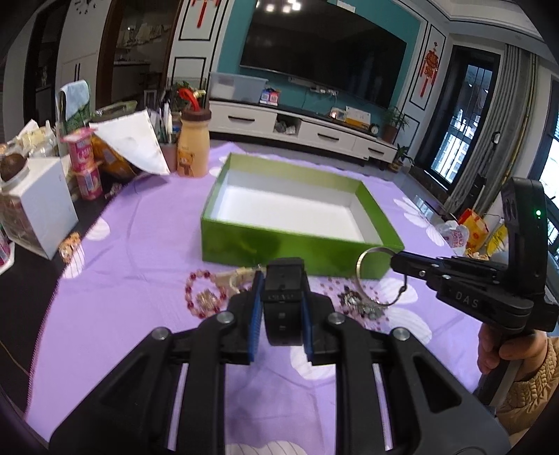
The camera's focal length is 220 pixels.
[request] For this image, determine the depth of the TV cabinet located at (307, 129). Answer in centimeters.
[reply] 186.3
[request] i need the depth for the surface at (399, 265)
Answer in centimeters.
[reply] 18.4
[request] Tell me how far into the scene the green box located at (265, 241) sits, measured from the camera. Answer in centimeters.
[reply] 24.8
[request] Measure how much further back the surface at (379, 61) is relative to the white watch located at (234, 276). Answer in centimeters.
[reply] 141.4
